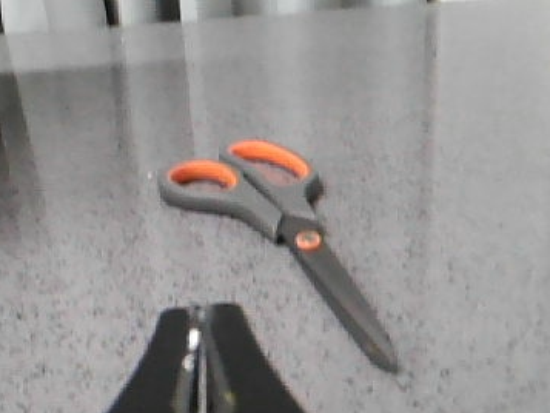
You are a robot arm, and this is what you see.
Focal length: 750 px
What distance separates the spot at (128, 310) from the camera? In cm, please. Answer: ~30.3 cm
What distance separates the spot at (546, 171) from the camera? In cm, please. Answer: ~40.5 cm
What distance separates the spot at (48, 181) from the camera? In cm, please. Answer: ~41.9 cm
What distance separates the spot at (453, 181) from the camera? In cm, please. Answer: ~39.9 cm
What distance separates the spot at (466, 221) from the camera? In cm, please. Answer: ~35.9 cm
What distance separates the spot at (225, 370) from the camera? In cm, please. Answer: ~9.3 cm
